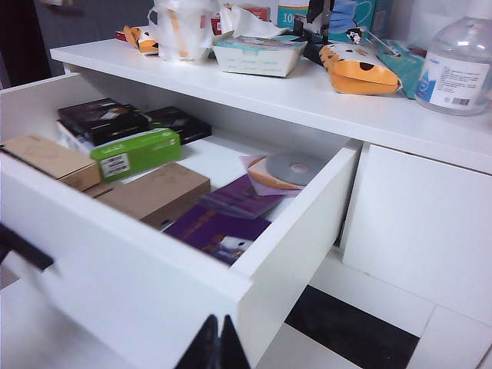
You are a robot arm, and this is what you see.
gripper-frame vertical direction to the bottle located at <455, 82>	down
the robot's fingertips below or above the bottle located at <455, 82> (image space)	below
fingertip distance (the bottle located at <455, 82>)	424 millimeters
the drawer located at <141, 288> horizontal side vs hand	left
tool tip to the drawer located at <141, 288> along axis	135 millimeters
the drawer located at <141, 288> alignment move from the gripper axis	left 83 millimeters, then down 140 millimeters
